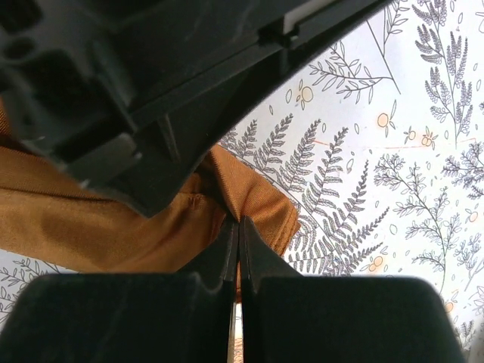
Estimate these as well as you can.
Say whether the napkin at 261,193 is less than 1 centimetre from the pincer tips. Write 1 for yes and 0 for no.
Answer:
0
